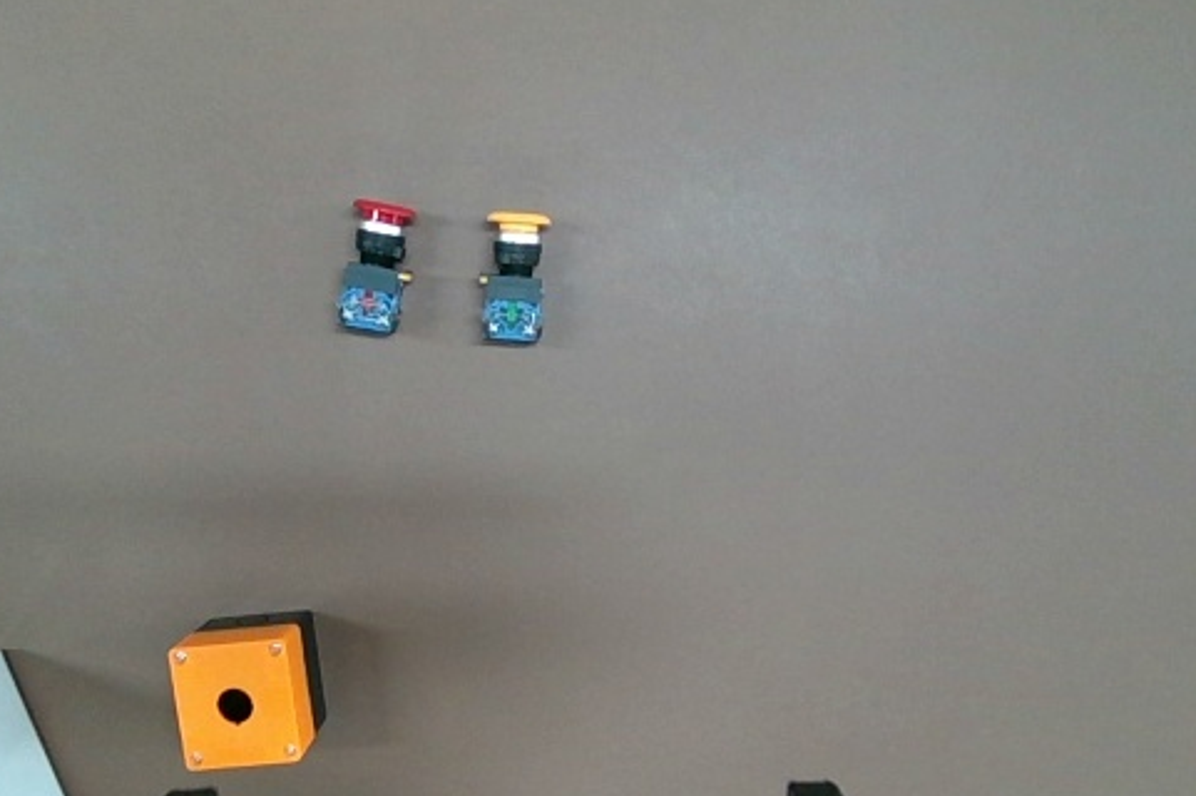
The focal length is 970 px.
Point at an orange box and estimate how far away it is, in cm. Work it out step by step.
Location: (244, 677)
Edge pixels: (240, 618), (255, 764)
Size in the image = √((255 - 240)² + (764 - 618)²) = 147 px
True size ≈ 9.0 cm
Depth = focal length · true size / size in the image = 970 · 9.0 / 147 = 59.4 cm
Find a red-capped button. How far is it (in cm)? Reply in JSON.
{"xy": [389, 212], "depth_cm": 57.4}
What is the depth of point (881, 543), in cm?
62.4
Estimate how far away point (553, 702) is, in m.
0.64
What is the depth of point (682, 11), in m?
0.58
